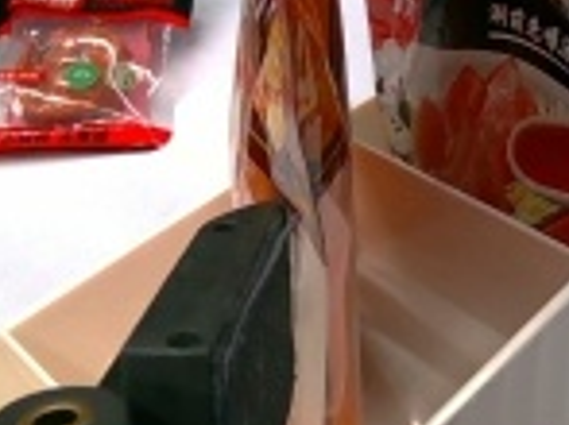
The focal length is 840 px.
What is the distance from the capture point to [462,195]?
0.26 m

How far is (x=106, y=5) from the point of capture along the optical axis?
48.5 centimetres

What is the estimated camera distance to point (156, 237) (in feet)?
0.93

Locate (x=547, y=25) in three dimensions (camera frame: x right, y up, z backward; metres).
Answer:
(0.071, 0.051, -0.219)

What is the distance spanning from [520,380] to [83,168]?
284mm

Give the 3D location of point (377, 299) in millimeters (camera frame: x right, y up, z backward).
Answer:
(35, -32, -312)

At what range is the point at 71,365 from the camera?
28.0cm

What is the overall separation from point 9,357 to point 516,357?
0.507ft

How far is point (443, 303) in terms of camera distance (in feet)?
0.98

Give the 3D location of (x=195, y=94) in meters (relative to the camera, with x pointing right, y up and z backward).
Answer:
(-0.045, 0.062, -0.451)

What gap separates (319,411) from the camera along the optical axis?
15.6cm

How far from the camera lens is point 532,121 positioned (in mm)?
230

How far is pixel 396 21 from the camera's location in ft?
0.95

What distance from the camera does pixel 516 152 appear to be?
0.786ft

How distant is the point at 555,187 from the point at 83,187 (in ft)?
0.80

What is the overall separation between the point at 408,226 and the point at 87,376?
0.386ft

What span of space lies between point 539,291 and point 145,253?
0.417ft
